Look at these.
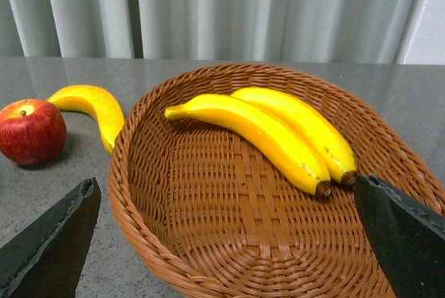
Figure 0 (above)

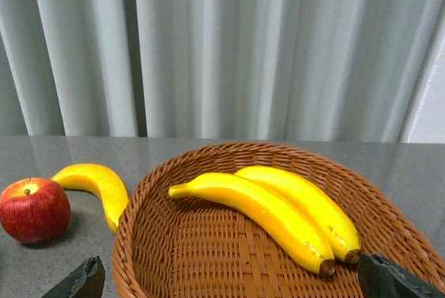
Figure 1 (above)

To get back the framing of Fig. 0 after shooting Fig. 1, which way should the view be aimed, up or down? Down
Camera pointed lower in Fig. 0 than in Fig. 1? Yes
